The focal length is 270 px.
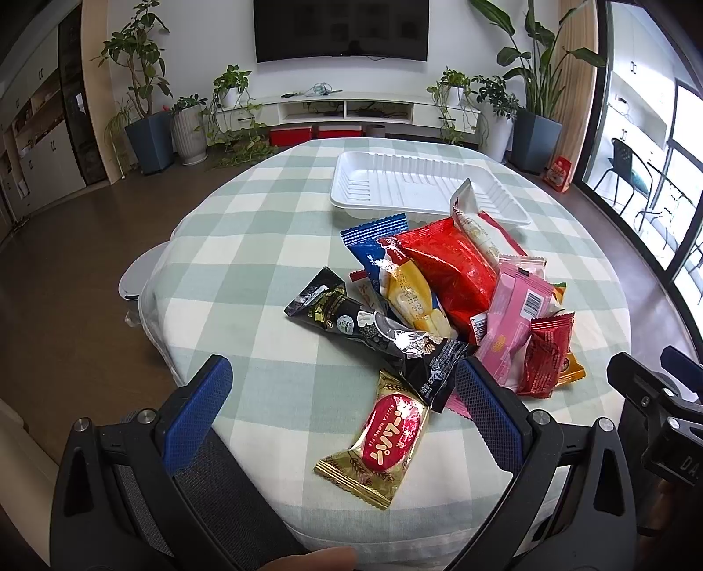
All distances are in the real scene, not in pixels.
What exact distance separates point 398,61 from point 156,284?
7.563ft

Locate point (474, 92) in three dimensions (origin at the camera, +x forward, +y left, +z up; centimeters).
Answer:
(157.9, -105.1, 151.0)

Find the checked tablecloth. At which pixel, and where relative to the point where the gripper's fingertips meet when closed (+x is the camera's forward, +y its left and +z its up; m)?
[246,246], offset (0.207, 0.125, 0.082)

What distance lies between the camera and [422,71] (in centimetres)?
164.5

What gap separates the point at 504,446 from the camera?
0.061m

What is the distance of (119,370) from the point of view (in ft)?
2.389

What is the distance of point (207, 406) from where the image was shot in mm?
82

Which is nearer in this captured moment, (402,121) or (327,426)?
(327,426)

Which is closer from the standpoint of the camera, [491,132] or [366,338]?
[366,338]

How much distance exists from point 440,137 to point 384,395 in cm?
220.1

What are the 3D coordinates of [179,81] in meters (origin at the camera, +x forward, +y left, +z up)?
(1.538, 1.412, 1.748)

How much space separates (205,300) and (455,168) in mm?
483

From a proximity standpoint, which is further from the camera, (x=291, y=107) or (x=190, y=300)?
(x=291, y=107)

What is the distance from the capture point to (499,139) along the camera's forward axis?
1674mm

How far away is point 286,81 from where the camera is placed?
1.737m

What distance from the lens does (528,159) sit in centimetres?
169.3

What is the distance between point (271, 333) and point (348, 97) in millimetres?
2005

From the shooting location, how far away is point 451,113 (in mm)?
1607
